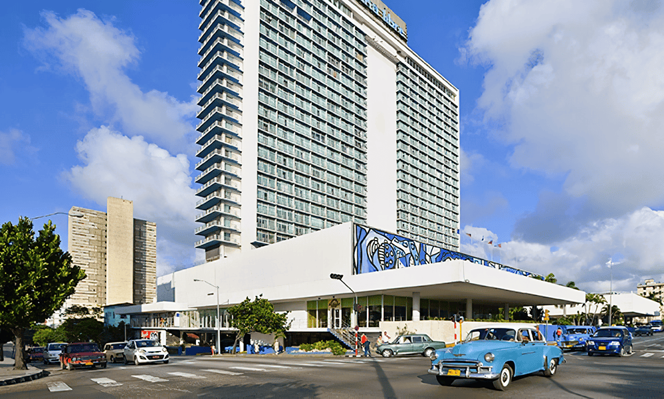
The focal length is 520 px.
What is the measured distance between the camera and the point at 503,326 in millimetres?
16938

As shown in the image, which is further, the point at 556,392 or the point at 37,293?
the point at 37,293

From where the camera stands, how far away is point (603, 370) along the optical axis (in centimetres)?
2069

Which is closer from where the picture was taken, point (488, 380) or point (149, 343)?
point (488, 380)

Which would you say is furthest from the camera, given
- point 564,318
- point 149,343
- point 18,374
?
point 564,318

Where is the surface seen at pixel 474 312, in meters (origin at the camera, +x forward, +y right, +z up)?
(74.56, 20.42, -16.10)

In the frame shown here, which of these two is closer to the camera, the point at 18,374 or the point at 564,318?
the point at 18,374

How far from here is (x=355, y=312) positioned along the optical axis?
56.4 metres

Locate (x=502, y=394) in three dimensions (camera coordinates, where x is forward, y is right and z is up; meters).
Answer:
(13.98, 4.58, -5.23)

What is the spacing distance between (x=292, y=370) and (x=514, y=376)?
10.3m

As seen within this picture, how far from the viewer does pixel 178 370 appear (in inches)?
993

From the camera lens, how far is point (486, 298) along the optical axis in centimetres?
6588

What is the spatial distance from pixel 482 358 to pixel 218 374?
1215cm

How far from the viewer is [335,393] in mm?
14727

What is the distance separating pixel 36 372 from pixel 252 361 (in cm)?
1290

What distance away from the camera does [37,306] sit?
31.0 m

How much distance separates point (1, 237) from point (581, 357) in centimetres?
3540

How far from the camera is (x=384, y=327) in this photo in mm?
51844

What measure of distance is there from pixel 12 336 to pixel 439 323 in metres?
34.5

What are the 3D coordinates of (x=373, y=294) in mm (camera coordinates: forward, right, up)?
(55875, 4485, -10145)

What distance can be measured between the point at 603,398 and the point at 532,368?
3266mm

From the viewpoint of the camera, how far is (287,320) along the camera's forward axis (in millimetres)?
67438

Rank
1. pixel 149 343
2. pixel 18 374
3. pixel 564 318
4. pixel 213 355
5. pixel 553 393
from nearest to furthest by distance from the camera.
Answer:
pixel 553 393 < pixel 18 374 < pixel 149 343 < pixel 213 355 < pixel 564 318
